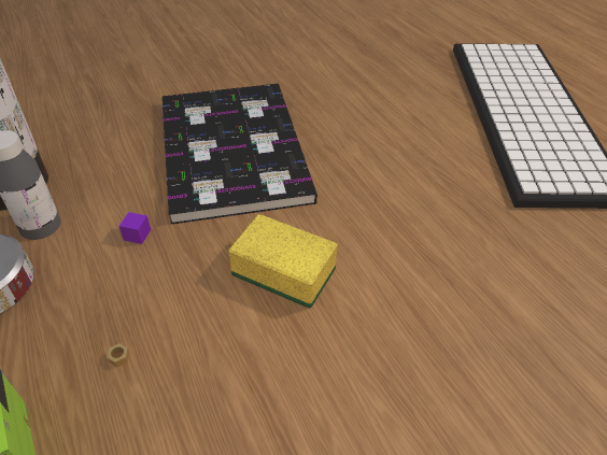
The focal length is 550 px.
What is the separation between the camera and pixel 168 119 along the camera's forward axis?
0.697 meters

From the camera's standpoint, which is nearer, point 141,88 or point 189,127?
point 189,127

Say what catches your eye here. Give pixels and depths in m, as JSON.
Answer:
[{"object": "book", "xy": [233, 154], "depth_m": 0.648}, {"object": "bottle", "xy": [22, 186], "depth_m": 0.520}, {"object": "nut", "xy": [114, 352], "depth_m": 0.472}]

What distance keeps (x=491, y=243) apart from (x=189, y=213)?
31.7 cm

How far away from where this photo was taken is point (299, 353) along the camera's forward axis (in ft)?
1.567

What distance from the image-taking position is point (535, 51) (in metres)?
0.826

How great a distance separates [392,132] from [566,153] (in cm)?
20.6

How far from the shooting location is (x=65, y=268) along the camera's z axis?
542 millimetres

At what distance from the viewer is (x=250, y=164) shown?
636 mm

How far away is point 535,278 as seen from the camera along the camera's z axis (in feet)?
1.771

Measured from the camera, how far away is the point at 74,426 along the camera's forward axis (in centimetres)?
42.9

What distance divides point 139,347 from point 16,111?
0.286m

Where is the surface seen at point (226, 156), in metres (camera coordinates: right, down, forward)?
(-0.091, -0.084, 0.645)

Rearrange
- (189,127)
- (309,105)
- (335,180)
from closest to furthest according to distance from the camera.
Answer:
(335,180) → (189,127) → (309,105)

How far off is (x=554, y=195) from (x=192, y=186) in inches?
15.68

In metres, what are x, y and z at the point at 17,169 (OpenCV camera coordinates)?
(-0.270, -0.055, 0.511)

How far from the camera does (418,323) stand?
1.644 feet
